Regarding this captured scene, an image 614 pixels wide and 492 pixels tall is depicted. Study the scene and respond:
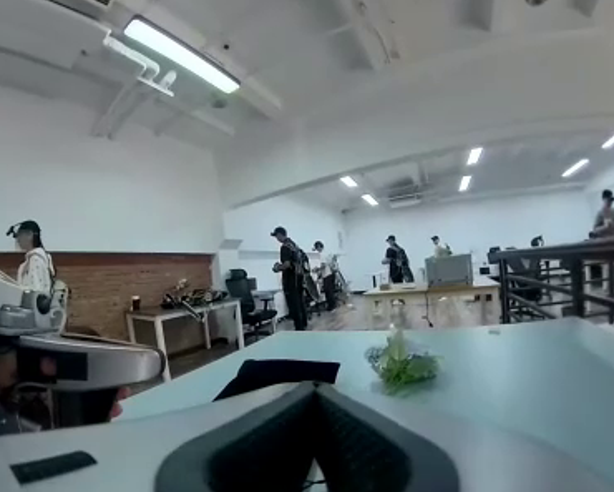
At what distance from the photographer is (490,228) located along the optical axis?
4927 millimetres

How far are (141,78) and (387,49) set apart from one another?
8.242 ft

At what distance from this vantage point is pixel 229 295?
11.663ft

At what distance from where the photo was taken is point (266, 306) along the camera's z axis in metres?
3.932

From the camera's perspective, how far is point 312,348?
2.618 feet

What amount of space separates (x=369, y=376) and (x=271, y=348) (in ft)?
1.360

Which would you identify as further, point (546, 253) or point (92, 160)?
point (92, 160)

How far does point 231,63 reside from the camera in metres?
2.370

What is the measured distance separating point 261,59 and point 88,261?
2898 mm

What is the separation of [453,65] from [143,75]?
3.133 meters

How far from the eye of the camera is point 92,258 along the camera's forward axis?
228.3 centimetres

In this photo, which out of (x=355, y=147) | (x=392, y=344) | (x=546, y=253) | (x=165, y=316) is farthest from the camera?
(x=355, y=147)

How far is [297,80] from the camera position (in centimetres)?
291.4

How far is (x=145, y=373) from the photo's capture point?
0.142 meters

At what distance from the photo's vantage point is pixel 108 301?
2363mm

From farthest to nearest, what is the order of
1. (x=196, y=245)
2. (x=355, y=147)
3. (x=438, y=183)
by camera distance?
1. (x=438, y=183)
2. (x=196, y=245)
3. (x=355, y=147)

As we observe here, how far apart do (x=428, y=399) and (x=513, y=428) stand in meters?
0.161

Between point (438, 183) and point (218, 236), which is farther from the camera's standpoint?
point (438, 183)

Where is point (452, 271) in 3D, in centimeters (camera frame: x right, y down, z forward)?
(127.0, 21.3, 200.0)

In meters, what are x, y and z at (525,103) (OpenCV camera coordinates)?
(2.246, -1.531, 1.933)

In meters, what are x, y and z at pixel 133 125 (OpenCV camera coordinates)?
(-2.241, -1.586, 2.768)

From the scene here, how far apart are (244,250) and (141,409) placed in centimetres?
387.8

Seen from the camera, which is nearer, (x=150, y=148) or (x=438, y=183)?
(x=150, y=148)
